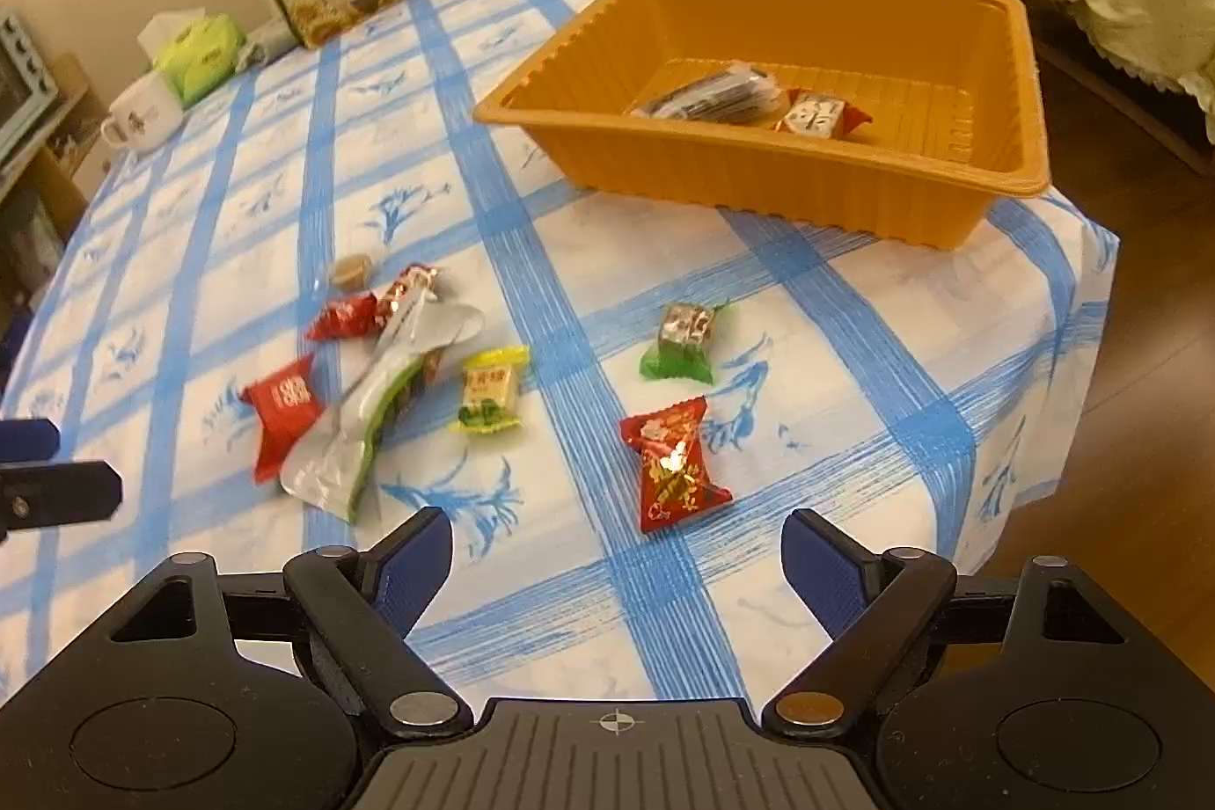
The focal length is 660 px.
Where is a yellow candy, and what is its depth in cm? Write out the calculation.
Position in the image: (491, 399)
Edge pixels: (462, 386), (519, 392)
Size in the image = √((519 − 462)² + (392 − 386)²) = 57 px
Physical size ≈ 2.5 cm
Depth = focal length × physical size / size in the image = 660 × 2.5 / 57 = 28.9 cm
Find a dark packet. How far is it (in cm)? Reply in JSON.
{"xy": [710, 91], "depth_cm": 36.3}
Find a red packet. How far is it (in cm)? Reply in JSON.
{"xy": [283, 409], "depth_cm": 28.0}
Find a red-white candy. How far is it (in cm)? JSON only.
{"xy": [820, 116], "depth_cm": 31.7}
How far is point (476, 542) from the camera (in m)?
0.244
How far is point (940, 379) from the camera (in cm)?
24.3
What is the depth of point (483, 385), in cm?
27.7
